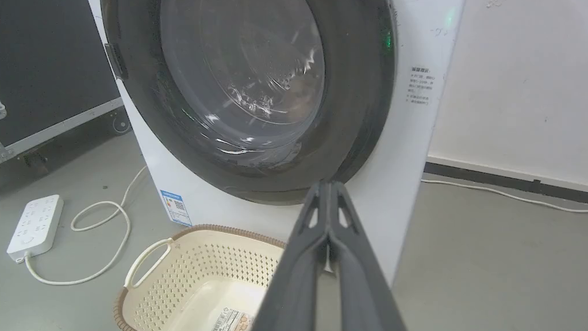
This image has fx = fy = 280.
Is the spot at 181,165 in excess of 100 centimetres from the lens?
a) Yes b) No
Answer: b) No
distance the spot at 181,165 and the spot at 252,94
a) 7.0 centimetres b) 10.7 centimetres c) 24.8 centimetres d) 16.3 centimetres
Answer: c) 24.8 centimetres
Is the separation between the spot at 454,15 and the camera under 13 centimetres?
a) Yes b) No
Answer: b) No
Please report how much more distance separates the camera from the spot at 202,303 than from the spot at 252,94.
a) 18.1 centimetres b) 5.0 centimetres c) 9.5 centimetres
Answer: c) 9.5 centimetres
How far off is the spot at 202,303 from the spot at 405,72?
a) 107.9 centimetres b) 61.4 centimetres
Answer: b) 61.4 centimetres
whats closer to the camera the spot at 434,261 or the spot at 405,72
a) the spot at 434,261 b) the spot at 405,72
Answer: b) the spot at 405,72
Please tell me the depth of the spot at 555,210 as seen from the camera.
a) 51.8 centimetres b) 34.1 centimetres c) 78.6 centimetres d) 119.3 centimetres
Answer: c) 78.6 centimetres
